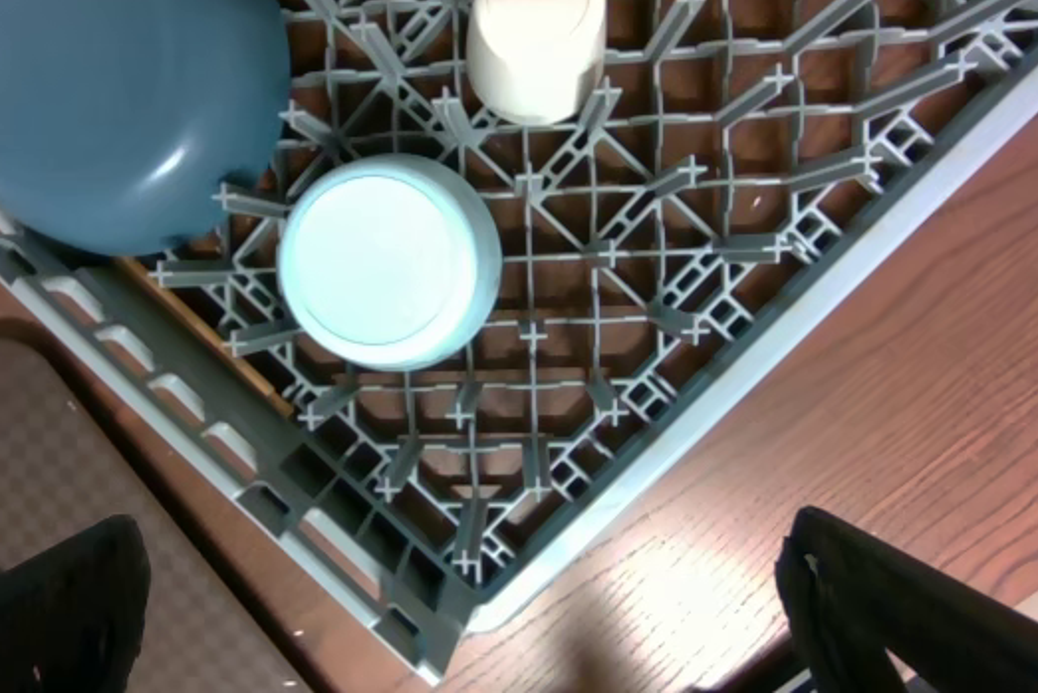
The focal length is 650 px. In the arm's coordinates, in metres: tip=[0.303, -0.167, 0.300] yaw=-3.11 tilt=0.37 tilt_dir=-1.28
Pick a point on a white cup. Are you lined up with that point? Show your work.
White cup: at (534, 30)
Spot straight below the gripper: (504, 355)
Offset right in the image: about 0.014 m
Offset up in the image: about 0.155 m
Image right, in the arm's axes = (cos(yaw), sin(yaw)) = (cos(-3.11), sin(-3.11)) = (-1.000, -0.032)
Image up, in the arm's axes = (-sin(yaw), cos(yaw)) = (0.032, -1.000)
Move = offset right * image right + offset up * image up = 0.014 * (-1.000, -0.032) + 0.155 * (0.032, -1.000) = (-0.009, -0.155) m
Target = tip + move = (0.303, -0.167) + (-0.009, -0.155) = (0.294, -0.322) m
Distance to move = sqrt((-0.009)^2 + (-0.155)^2) = 0.155 m
Lined up (within 0.02 m)? 0.155 >= 0.02, so no
